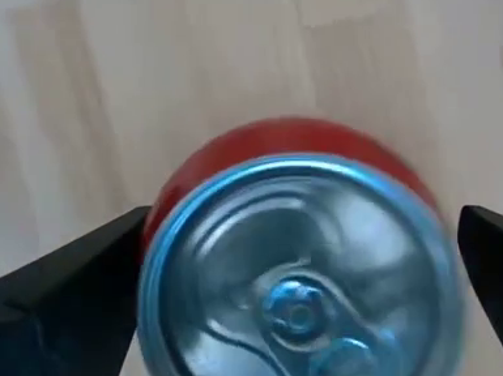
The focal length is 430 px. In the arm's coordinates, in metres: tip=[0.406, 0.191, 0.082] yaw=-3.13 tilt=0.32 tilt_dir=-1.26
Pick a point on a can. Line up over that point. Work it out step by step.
Can: pixel (299, 285)
Going straight down, the gripper lands at: (309, 228)
Gap right in the image ≈ -0.002 m
Gap up in the image ≈ -0.008 m
Image right, in the arm's axes = (cos(yaw), sin(yaw)) = (cos(-3.13), sin(-3.13)) = (-1.000, -0.012)
Image up, in the arm's axes = (-sin(yaw), cos(yaw)) = (0.012, -1.000)
Move = gap right × image right + gap up × image up = -0.002 × (-1.000, -0.012) + (-0.008) × (0.012, -1.000) = (0.002, 0.008) m
Target = tip + move = (0.406, 0.191) + (0.002, 0.008) = (0.408, 0.199) m
Length of the move = √(0.002² + 0.008²) = 0.008 m
Already lined up (within 0.02 m)? 0.008 < 0.02, so yes
